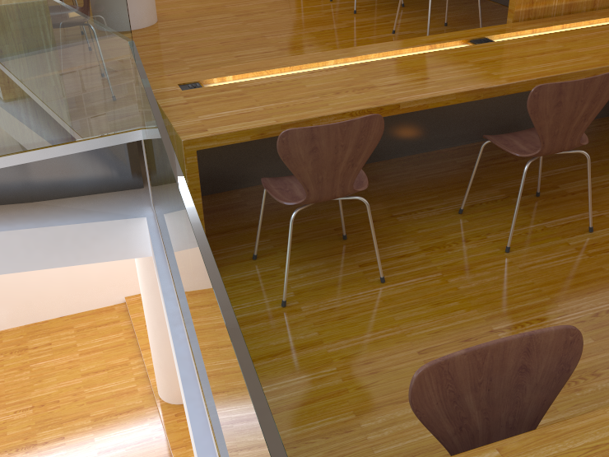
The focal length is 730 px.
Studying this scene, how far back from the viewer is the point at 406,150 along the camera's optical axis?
3.85m

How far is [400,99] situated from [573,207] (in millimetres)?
1034

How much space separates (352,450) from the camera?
2098 millimetres

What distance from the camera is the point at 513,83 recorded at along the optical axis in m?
3.00

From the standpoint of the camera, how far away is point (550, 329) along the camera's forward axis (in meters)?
1.46

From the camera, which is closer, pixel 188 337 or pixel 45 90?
pixel 188 337

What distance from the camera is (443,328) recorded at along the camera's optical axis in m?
2.59

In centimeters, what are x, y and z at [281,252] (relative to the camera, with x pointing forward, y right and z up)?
(306, -10, -10)

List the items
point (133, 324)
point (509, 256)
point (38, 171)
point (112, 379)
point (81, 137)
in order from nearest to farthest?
point (509, 256) → point (81, 137) → point (38, 171) → point (112, 379) → point (133, 324)

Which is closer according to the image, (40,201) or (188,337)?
(188,337)

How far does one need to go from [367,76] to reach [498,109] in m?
1.12

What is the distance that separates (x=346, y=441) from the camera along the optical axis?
2.13m

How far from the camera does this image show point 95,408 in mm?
6528

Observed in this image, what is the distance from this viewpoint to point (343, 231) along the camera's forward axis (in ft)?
10.2

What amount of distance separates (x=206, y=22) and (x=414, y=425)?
138 inches

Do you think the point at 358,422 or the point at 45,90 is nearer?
the point at 358,422

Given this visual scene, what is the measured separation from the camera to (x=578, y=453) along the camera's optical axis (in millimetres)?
1295

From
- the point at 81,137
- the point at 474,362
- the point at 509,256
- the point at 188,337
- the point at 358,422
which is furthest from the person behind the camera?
the point at 81,137

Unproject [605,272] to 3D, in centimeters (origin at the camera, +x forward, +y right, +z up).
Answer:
(288, 116, -17)

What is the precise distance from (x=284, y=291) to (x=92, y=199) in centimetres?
135

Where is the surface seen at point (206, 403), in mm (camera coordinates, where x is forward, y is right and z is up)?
(2262, -309, -551)

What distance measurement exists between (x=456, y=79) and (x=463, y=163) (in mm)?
794

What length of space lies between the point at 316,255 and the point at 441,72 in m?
0.94
